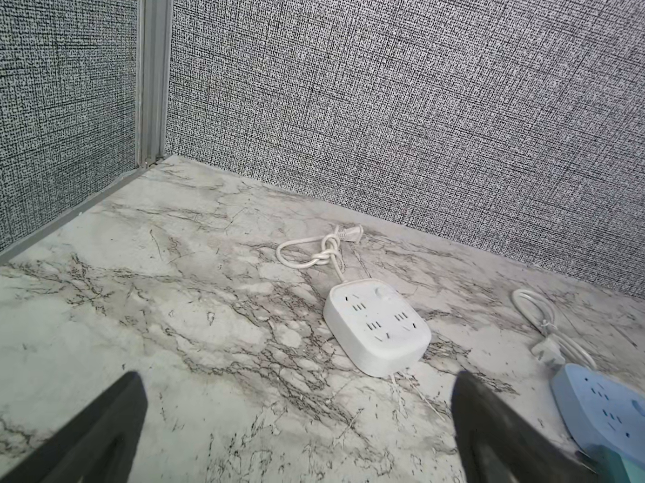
- TCP to the blue square socket along tool axis (centimetres): 12.4
- Image vertical correction to aim the gripper at the blue square socket: down
- the white square plastic socket cube ahead of fingertips along the gripper's pointing direction (centimetres): 17.0
